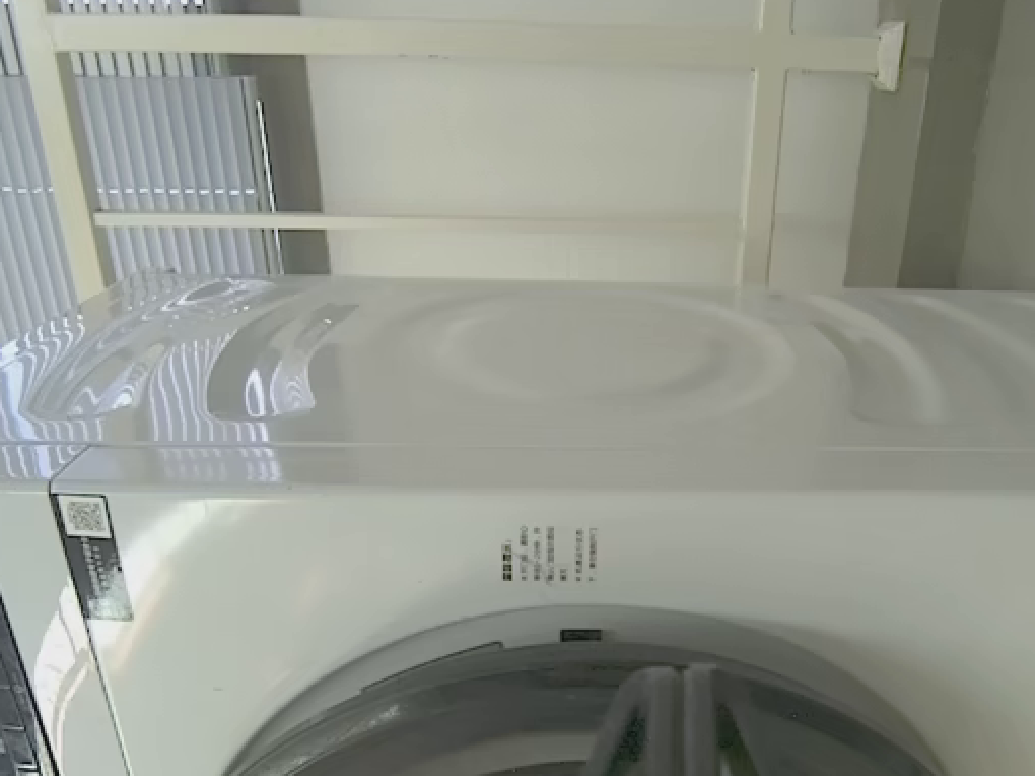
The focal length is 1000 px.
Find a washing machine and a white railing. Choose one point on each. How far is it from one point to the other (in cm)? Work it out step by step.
Washing machine: at (277, 545), depth ≈ 45.2 cm
White railing: at (755, 47), depth ≈ 112.4 cm
Difference across the image ≈ 62.9 cm
Depth difference = 112.4 − 45.2 = 67.2 cm
Distance = √(difference across the image² + depth difference²) = √(62.9² + 67.2²) = 92.0 cm
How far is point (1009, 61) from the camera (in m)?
1.041
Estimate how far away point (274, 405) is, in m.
0.509
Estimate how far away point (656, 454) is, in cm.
48.0
